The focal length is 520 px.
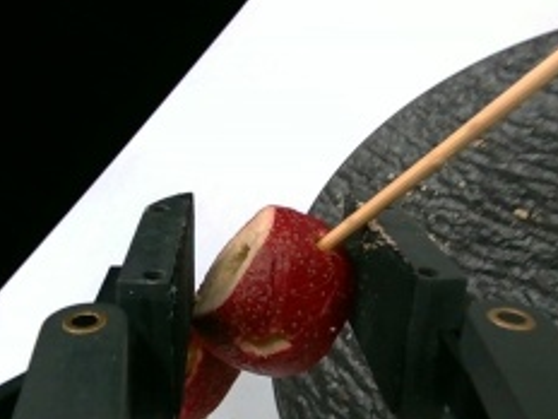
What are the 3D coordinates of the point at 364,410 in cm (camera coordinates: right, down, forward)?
(2.8, 6.6, 17.5)

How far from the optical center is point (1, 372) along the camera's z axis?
14.86 inches

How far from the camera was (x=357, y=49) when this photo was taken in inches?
13.90

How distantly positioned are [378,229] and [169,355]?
0.126ft

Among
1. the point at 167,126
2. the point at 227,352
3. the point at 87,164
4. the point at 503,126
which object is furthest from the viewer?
the point at 87,164

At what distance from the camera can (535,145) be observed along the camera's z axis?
203 mm

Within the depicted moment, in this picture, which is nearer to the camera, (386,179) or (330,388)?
(330,388)

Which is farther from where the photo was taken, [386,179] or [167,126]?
[167,126]

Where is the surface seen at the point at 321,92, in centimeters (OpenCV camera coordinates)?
(2.7, -7.6, 34.6)

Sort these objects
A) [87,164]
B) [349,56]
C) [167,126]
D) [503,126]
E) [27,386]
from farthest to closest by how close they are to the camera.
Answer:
1. [87,164]
2. [167,126]
3. [349,56]
4. [503,126]
5. [27,386]

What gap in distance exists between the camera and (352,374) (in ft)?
0.610

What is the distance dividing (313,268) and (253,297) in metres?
0.011

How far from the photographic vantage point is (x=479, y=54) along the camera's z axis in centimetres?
27.5

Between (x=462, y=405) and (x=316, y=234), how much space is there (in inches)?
1.38

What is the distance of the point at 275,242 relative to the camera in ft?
0.291

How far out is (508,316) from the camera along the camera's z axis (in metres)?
0.072

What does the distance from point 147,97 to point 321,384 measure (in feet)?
2.944

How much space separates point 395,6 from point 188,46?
0.714m

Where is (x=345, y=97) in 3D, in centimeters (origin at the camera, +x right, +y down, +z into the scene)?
(4.0, -6.9, 32.5)

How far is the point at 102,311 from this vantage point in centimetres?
6.8

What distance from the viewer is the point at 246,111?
0.395 m

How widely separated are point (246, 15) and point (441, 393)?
0.509 metres
